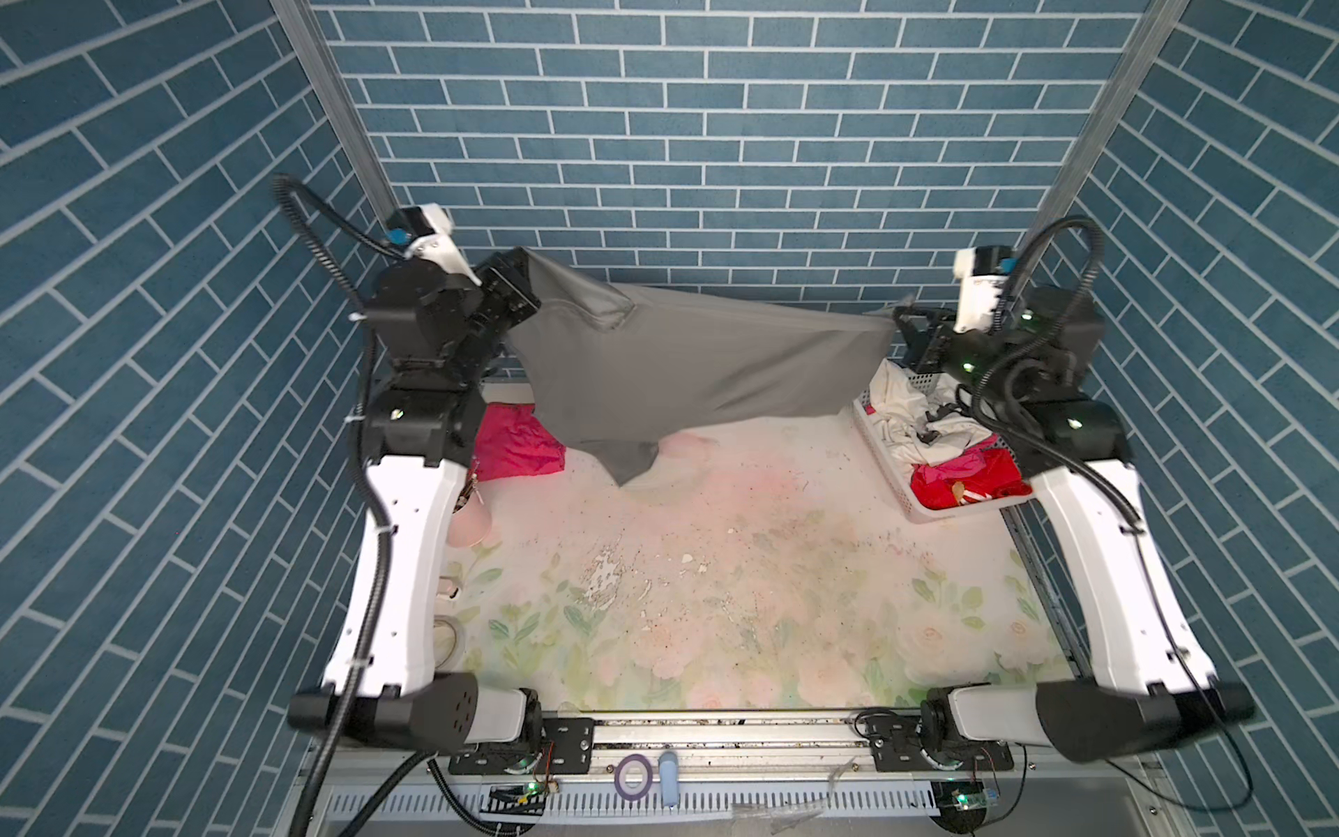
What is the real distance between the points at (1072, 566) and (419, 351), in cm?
59.0
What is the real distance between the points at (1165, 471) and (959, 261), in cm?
47.8
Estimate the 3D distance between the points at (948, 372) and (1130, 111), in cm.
61.6
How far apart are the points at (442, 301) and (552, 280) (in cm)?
21.6
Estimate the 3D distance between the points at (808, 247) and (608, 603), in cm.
76.3
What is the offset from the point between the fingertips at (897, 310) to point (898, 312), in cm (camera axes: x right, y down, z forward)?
-0.2, 0.5, -0.6
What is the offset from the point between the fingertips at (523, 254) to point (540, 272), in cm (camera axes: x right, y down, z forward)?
1.4, 1.6, 1.8
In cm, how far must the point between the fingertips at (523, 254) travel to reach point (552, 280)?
4.3
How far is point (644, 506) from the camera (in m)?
1.021
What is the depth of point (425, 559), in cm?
41.6
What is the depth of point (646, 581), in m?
0.919
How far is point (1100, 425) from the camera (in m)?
0.458
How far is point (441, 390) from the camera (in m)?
0.468
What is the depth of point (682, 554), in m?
0.956
